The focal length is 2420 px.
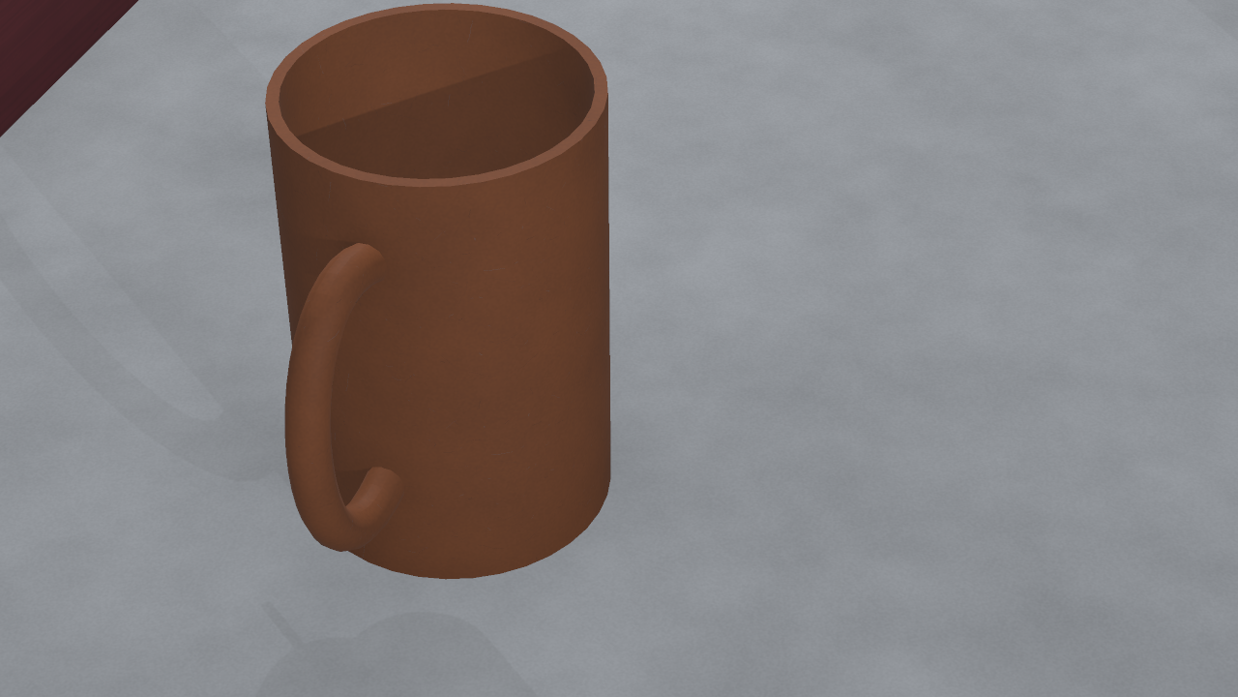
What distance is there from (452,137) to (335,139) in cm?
3.1

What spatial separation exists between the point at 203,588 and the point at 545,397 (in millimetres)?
98

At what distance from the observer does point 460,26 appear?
0.57 meters

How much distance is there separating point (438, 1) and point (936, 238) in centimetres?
20.2

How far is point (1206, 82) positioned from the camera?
2.488 ft

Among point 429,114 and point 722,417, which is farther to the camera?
point 722,417

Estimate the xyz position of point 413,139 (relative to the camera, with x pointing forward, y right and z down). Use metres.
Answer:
(0.592, -0.050, -0.051)

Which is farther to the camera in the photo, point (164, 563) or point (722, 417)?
point (722, 417)

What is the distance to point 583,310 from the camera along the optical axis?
0.56m

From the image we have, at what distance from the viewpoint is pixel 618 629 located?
0.57 m

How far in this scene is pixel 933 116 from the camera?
74.4cm

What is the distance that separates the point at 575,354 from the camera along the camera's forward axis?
0.56 m

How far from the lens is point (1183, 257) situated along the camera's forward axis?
2.251 feet

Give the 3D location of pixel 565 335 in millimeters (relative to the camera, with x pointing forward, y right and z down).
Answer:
(553, -12, -3)

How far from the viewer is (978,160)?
72.5 centimetres

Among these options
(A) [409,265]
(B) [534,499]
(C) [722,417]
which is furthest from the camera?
(C) [722,417]

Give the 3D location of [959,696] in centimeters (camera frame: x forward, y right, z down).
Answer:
(55.3, 7.8, 8.0)

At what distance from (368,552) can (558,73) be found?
12.4 cm

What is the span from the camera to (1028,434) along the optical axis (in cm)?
62.5

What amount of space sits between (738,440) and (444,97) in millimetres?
118

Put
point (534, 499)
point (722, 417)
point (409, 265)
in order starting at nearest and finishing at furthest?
1. point (409, 265)
2. point (534, 499)
3. point (722, 417)

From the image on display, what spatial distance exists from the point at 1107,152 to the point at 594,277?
23.4 centimetres
